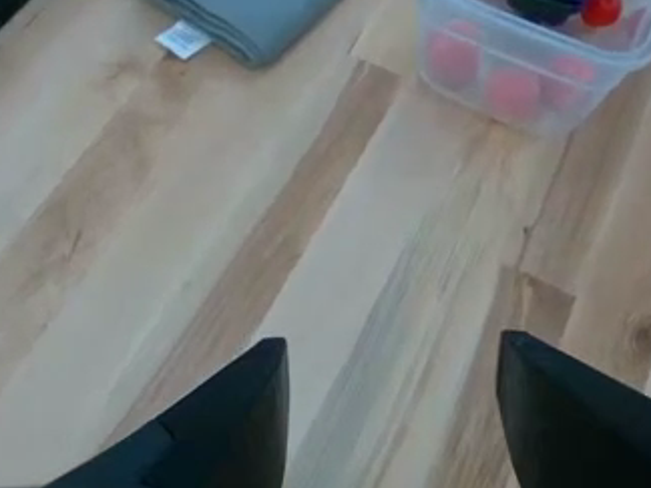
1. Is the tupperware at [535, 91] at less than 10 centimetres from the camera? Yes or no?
no
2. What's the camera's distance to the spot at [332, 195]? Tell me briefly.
34.3 centimetres or so.
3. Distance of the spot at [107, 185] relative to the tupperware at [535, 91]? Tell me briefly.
About 22.4 centimetres, straight-line.
